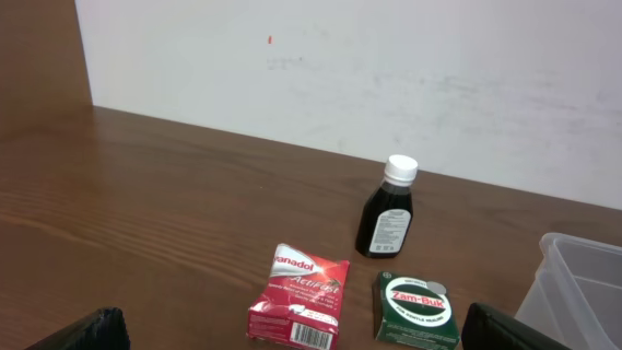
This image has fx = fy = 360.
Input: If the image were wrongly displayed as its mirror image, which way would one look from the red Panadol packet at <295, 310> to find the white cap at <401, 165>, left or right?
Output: Left.
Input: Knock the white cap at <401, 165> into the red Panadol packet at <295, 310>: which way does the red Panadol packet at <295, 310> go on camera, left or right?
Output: Left.
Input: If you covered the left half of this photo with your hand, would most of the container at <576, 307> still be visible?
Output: Yes.
